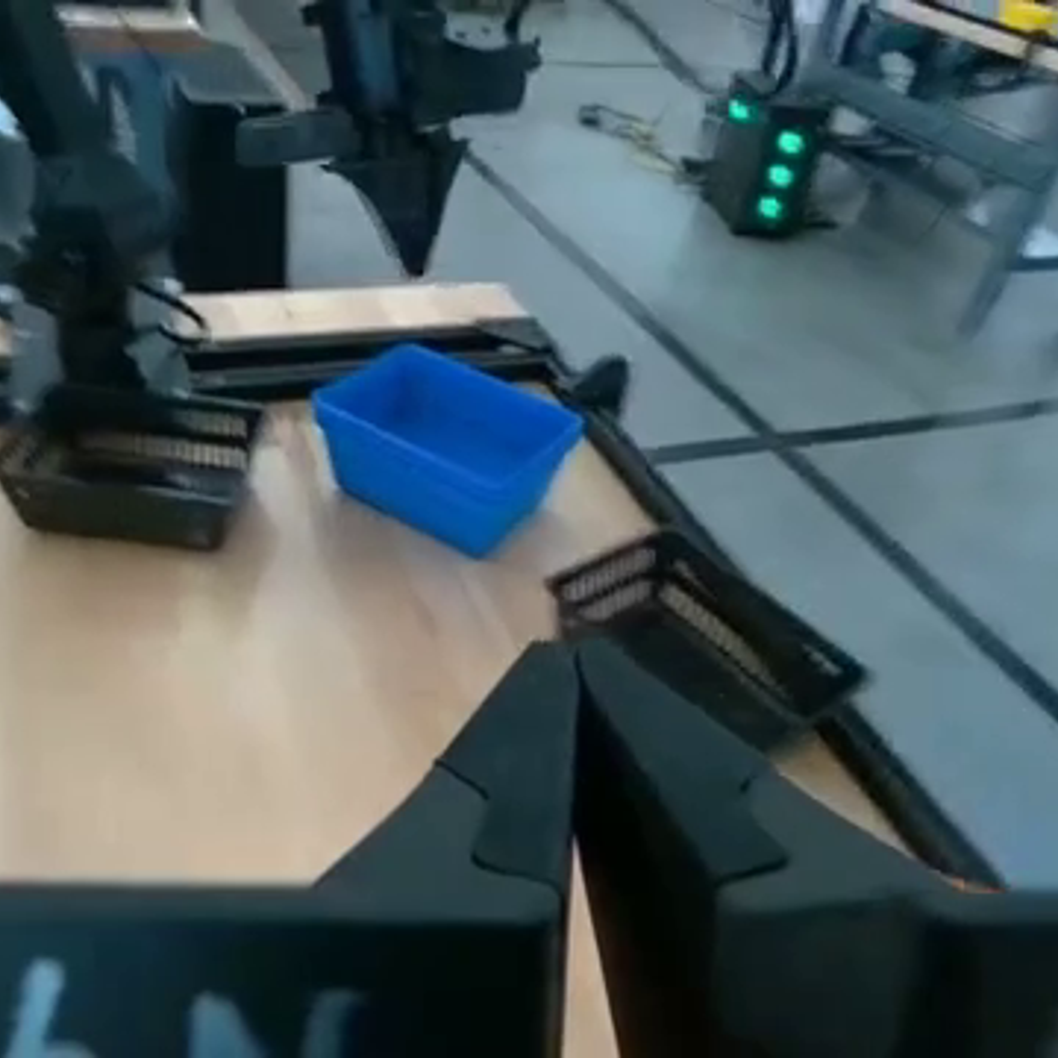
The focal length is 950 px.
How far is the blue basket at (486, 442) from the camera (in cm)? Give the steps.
Actual size: about 16.4 cm
Edges: (329, 385), (543, 495)
Size in the image = sqrt((543 - 329)^2 + (495 - 385)^2) = 241 px
Depth = focal length * actual size / size in the image = 950 * 16.4 / 241 = 64.6 cm
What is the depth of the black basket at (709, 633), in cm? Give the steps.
Actual size: about 16.5 cm
Edges: (586, 561), (836, 710)
Size in the image = sqrt((836 - 586)^2 + (710 - 561)^2) = 291 px
Depth = focal length * actual size / size in the image = 950 * 16.5 / 291 = 53.9 cm
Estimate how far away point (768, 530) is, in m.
2.185
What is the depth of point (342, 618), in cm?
57.8
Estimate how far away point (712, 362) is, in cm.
282.5
